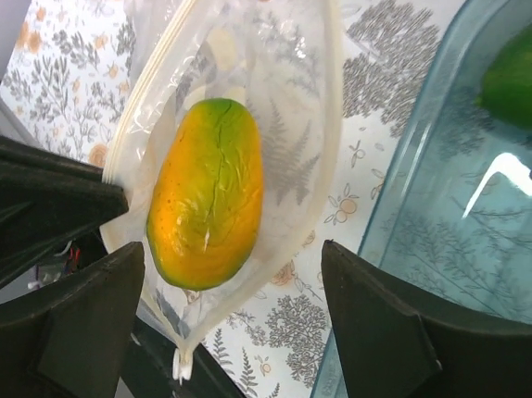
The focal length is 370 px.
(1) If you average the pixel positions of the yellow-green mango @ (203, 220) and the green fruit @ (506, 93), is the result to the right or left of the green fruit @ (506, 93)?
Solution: left
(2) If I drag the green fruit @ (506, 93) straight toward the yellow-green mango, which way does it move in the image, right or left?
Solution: left
